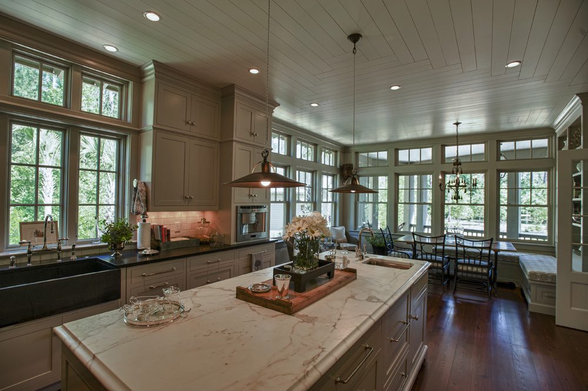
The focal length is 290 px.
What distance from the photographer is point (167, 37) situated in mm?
2611

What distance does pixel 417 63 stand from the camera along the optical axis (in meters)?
2.97

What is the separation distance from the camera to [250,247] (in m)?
3.88

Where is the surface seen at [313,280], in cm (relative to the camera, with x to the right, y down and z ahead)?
(14, 61, 208)

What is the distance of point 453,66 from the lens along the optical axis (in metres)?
3.01

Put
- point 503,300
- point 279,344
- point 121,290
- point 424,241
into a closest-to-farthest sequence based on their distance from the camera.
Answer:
point 279,344, point 121,290, point 503,300, point 424,241

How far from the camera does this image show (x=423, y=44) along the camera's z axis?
262 centimetres

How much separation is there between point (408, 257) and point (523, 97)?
10.8 feet

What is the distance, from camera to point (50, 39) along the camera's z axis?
2639 mm

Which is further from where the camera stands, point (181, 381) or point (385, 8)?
point (385, 8)

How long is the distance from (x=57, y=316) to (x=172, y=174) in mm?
1687

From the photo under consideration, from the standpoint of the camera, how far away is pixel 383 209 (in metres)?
7.16

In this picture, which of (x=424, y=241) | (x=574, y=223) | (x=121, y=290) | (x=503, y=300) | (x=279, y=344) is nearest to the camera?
(x=279, y=344)

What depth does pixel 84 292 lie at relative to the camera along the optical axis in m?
2.38

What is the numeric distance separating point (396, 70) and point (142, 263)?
3.24 metres

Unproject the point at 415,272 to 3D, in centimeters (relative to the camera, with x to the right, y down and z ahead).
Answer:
(106, 67, 253)

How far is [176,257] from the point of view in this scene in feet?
9.86

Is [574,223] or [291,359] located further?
[574,223]

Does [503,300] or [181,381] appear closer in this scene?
[181,381]

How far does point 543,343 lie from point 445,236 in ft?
6.72

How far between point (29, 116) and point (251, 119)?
7.62 feet

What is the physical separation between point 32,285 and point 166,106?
209 centimetres

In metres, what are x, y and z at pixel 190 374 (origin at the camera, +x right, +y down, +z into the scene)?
(-0.36, 0.62, 1.00)
